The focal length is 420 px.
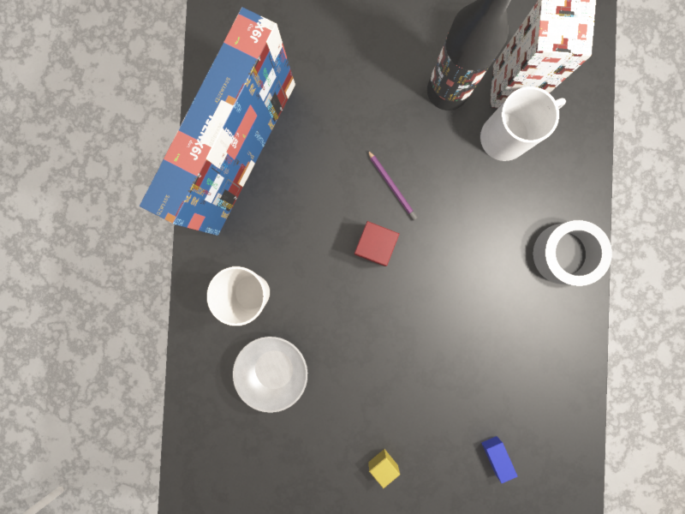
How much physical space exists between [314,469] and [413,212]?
0.48m

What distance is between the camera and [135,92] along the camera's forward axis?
5.687 feet

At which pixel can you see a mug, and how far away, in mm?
(523, 121), 735 mm

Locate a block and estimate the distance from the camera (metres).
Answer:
(377, 243), 0.685 metres

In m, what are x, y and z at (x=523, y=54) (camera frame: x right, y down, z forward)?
(0.261, -0.292, 0.602)

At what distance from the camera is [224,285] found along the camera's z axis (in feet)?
2.27

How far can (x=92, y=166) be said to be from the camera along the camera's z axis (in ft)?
5.67

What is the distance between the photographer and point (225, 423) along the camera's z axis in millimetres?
739

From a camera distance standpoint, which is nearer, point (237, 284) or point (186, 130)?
point (186, 130)

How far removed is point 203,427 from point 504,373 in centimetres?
53.9

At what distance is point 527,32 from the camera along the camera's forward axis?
0.60m

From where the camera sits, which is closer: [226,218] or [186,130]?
[186,130]

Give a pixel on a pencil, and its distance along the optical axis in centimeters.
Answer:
(393, 187), 73.5 centimeters

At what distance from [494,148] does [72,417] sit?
187.4 centimetres

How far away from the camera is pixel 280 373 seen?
0.73 metres

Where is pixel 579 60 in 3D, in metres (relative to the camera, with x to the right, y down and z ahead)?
(0.320, -0.265, 0.565)

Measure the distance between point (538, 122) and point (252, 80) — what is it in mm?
466

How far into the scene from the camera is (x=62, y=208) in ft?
5.66

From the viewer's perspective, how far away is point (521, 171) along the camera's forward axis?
0.74 m

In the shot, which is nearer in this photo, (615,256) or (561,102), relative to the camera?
(561,102)
